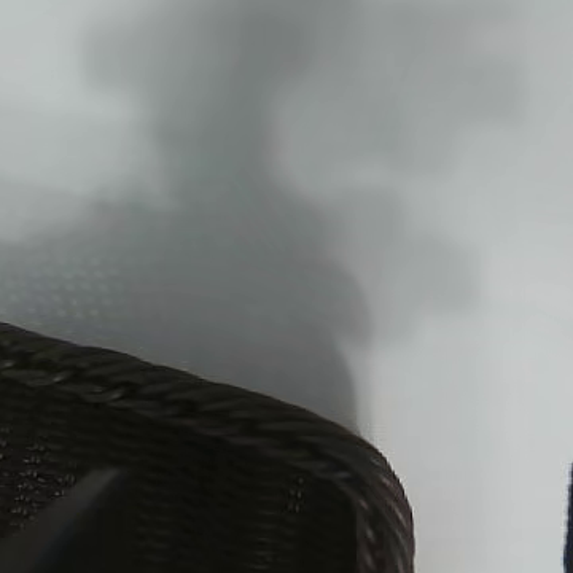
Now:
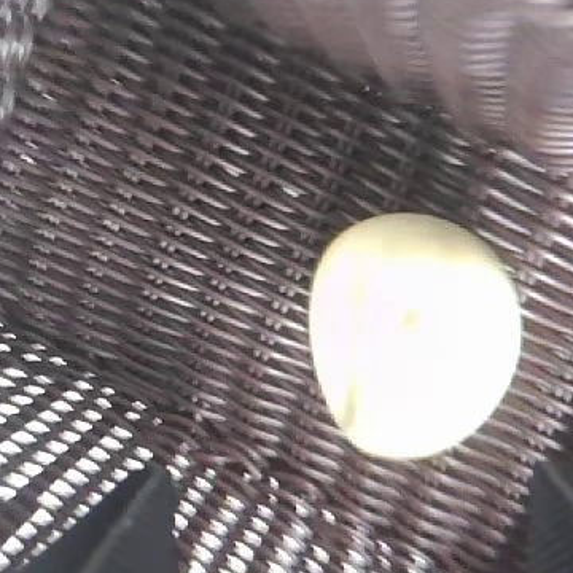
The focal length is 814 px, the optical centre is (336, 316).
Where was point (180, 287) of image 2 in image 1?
hidden
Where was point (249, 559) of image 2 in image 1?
out of view
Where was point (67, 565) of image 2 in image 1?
on the gripper
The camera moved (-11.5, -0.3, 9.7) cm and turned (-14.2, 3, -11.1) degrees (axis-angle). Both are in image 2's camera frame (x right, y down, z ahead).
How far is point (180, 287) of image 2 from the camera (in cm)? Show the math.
Same point in image 1: hidden, so can't triangulate
Estimated depth ~ 29.2 cm
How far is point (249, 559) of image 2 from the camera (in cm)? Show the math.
Same point in image 1: out of view, so can't triangulate
Estimated depth ~ 26.7 cm
